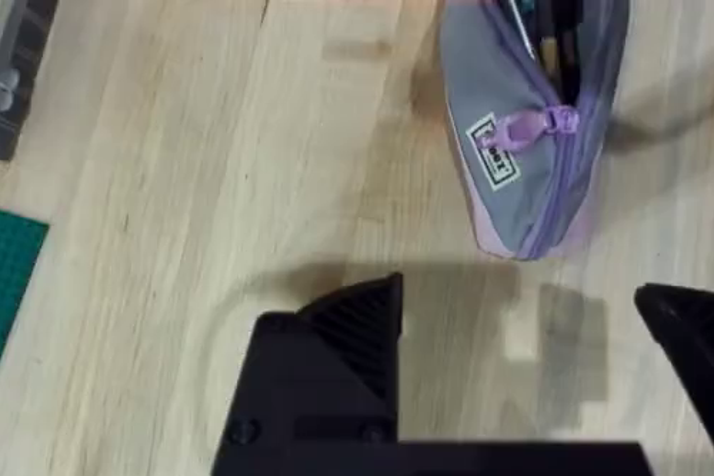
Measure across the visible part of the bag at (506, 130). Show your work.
Real size ≈ 8.7 cm
Endpoints: (453, 130), (604, 130)
Size in the image = 604 − 453 = 151 px
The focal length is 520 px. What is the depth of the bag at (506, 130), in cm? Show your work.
Depth = focal length × real size ÷ size in the image = 520 × 8.7 ÷ 151 = 30.0 cm
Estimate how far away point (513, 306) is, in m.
0.34
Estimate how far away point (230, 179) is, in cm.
34.8
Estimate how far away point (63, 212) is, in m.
0.34
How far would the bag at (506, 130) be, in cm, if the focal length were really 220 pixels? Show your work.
Depth = focal length × real size ÷ size in the image = 220 × 8.7 ÷ 151 = 12.7 cm
